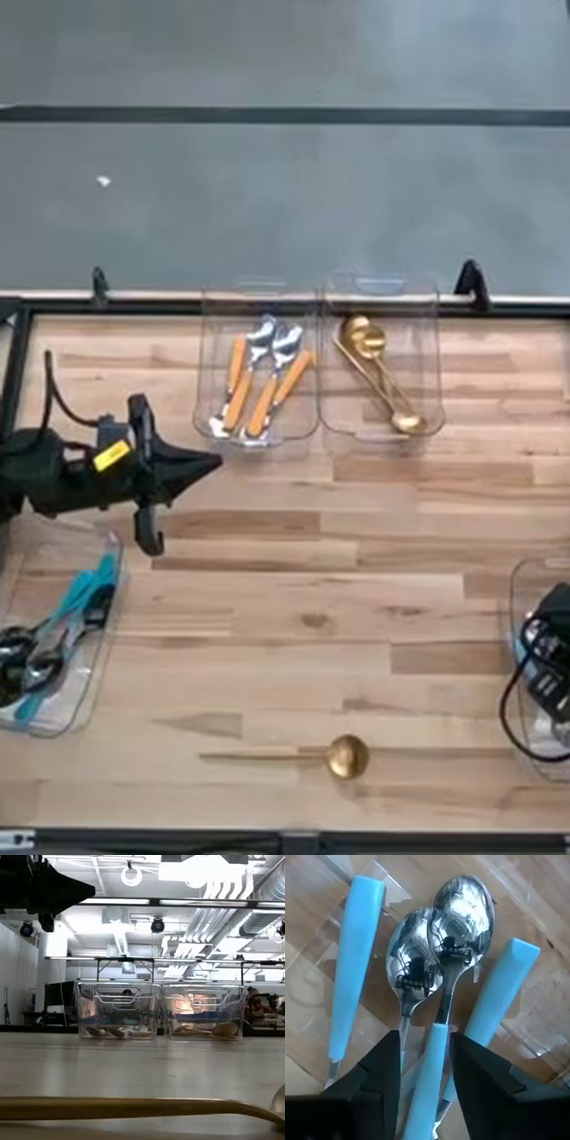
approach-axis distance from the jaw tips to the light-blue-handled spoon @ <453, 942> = 0.020m
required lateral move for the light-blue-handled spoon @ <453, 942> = Right
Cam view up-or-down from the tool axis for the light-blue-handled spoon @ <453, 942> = Up
